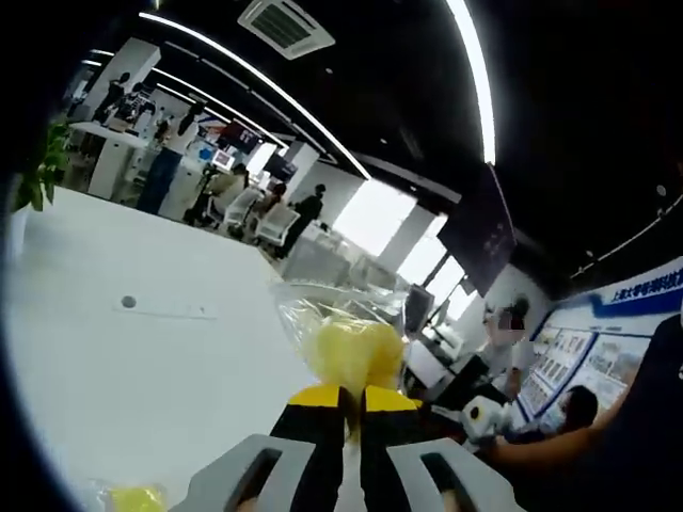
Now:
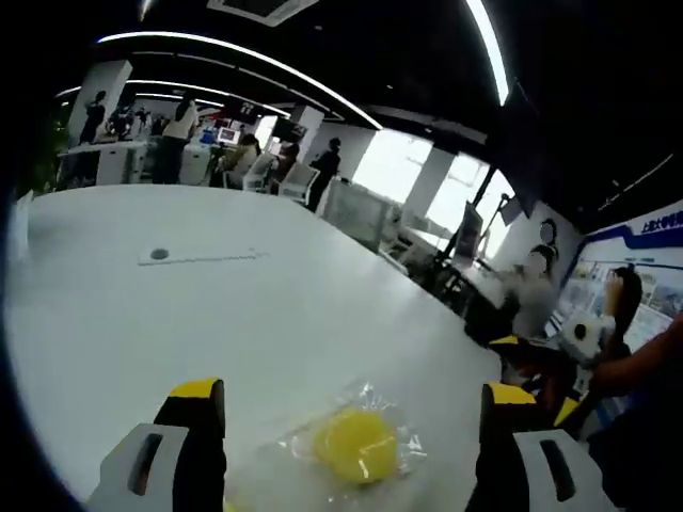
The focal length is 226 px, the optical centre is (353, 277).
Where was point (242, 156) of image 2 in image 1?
[231, 185]
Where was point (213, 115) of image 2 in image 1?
[219, 129]
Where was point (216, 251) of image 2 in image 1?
[174, 307]
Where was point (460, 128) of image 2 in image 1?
[443, 190]
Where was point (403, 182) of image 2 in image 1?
[381, 236]
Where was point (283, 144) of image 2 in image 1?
[272, 180]
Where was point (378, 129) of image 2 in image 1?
[366, 179]
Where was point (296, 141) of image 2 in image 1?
[284, 179]
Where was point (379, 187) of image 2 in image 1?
[356, 237]
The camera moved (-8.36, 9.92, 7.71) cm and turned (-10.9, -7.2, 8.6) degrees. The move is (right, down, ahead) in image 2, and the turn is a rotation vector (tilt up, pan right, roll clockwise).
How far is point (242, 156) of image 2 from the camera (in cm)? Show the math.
Match in image 1: (231, 185)
Lens distortion: too large to triangulate
Depth by eye ≈ 210.3 cm
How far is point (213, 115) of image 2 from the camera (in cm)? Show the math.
Match in image 1: (219, 129)
Lens distortion: too large to triangulate
Depth by eye ≈ 380.1 cm
